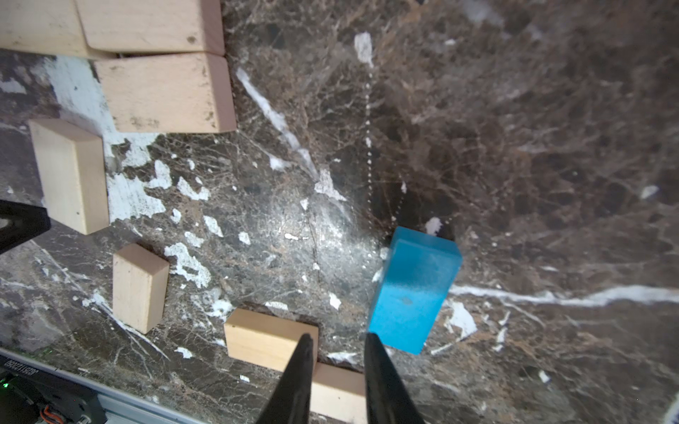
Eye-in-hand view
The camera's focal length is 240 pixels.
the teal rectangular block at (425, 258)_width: 3.0 centimeters
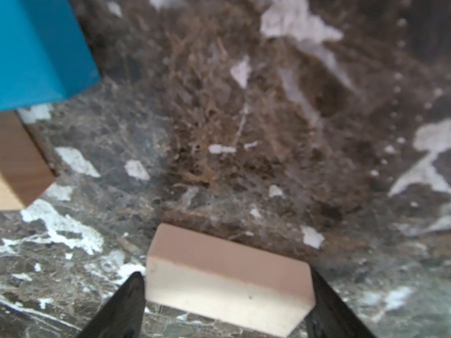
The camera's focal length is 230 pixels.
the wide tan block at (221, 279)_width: 2.9 centimeters
